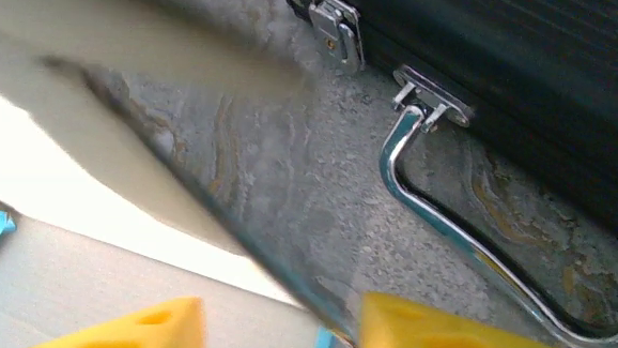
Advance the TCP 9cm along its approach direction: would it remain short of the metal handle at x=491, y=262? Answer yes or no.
no
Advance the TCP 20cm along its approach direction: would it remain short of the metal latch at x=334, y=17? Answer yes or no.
no
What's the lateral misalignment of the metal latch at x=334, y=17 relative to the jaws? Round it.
right: 2cm
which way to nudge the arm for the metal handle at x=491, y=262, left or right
right
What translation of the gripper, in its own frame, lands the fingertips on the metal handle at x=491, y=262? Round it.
right: 8cm; down: 3cm; forward: 5cm
